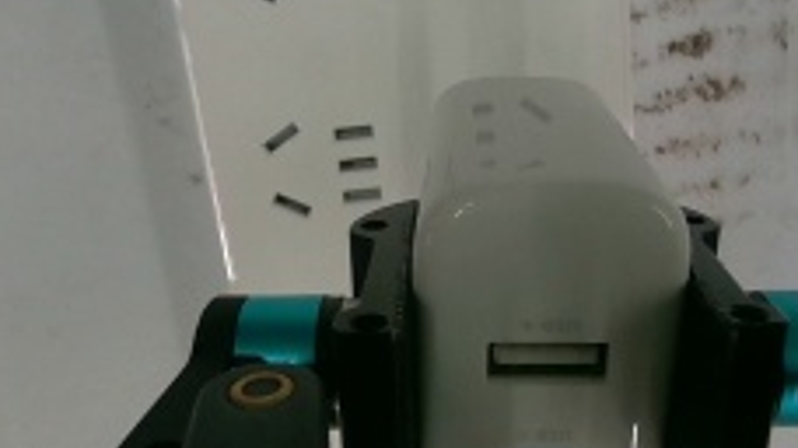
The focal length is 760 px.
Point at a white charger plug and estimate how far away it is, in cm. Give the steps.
Position in the image: (547, 243)
Edges: (421, 316), (677, 316)
Size in pixels = 677 - 421 = 256 px
Physical size ~ 2.9 cm
Depth = focal length * physical size / size in pixels = 760 * 2.9 / 256 = 8.6 cm
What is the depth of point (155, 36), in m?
0.168
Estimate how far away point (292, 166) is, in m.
0.149
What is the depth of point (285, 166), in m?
0.149
